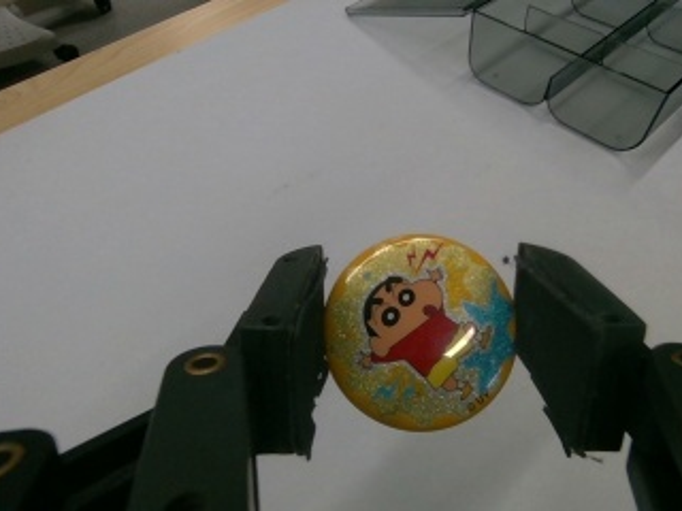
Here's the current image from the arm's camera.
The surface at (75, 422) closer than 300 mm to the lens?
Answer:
yes
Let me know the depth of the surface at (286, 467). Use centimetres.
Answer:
~17.3 cm
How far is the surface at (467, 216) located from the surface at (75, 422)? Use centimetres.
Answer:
~19.8 cm
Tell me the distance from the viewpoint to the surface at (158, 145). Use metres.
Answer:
~0.292 m
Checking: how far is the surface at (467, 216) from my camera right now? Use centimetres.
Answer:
~23.4 cm
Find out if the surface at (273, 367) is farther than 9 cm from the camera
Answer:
no
